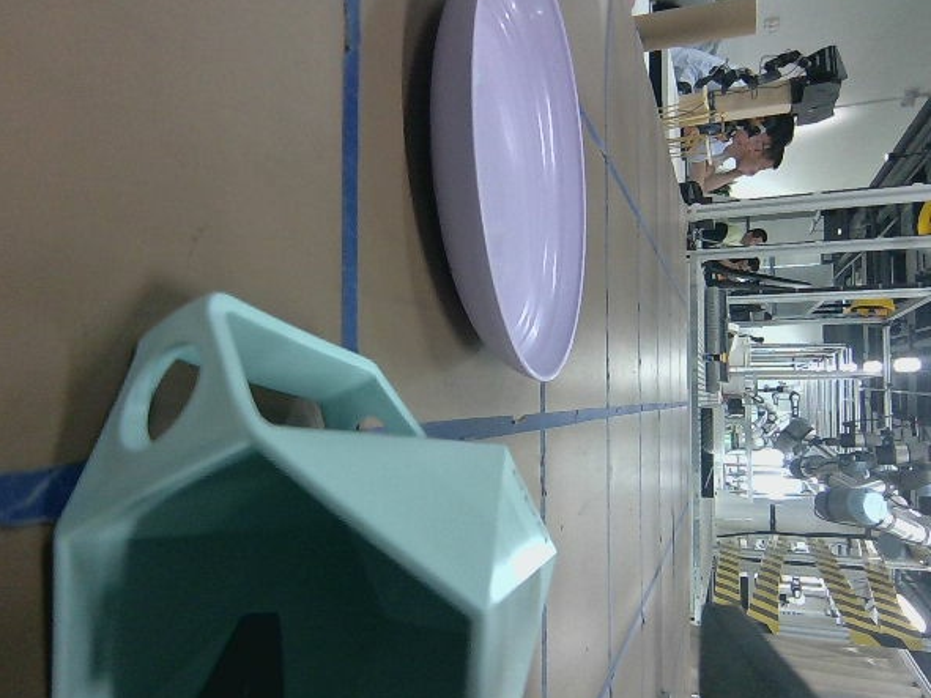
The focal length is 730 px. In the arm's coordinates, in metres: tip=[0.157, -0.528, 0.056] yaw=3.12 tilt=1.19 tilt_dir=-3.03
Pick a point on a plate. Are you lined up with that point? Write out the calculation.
Plate: pixel (506, 120)
Spot straight below the gripper: (268, 602)
Offset right in the image ≈ 0.204 m
Offset up in the image ≈ 0.185 m
Image right, in the arm's axes = (cos(yaw), sin(yaw)) = (cos(3.12), sin(3.12)) = (-1.000, 0.022)
Image up, in the arm's axes = (-sin(yaw), cos(yaw)) = (-0.022, -1.000)
Move = offset right × image right + offset up × image up = 0.204 × (-1.000, 0.022) + 0.185 × (-0.022, -1.000) = (-0.208, -0.181) m
New position = tip + move = (0.157, -0.528) + (-0.208, -0.181) = (-0.051, -0.709) m
Distance to move = √((-0.208)² + (-0.181)²) = 0.276 m
Lined up (within 0.02 m)? 0.276 ≥ 0.02, so no
